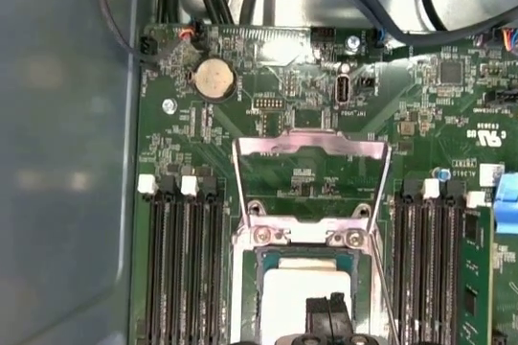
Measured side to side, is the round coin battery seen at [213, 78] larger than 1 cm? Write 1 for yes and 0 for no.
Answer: 1
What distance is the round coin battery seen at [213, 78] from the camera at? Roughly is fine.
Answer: Close to 8 in.
